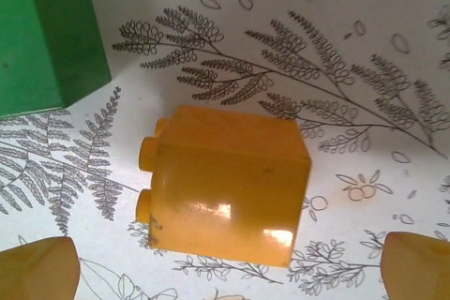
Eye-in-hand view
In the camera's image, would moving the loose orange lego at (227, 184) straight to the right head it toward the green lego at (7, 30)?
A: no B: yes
A
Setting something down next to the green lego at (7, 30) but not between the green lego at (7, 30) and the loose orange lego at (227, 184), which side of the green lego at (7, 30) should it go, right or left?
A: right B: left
B
